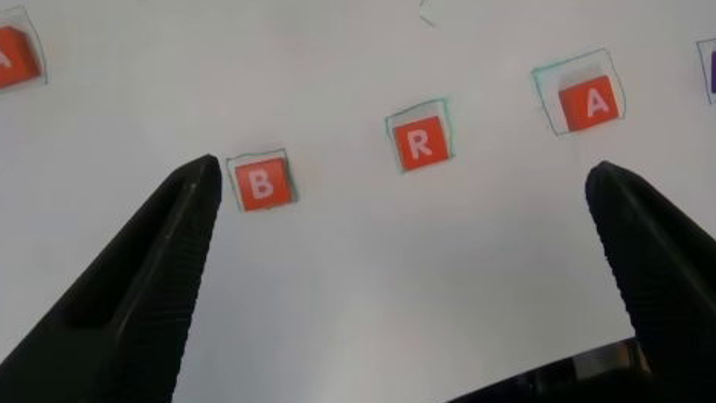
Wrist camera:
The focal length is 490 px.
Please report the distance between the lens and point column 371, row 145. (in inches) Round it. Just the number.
13
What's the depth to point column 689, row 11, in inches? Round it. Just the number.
13
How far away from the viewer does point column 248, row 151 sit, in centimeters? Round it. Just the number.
33
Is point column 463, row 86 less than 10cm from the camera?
No
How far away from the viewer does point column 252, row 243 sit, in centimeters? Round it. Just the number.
33
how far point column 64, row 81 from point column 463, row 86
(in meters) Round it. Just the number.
0.26
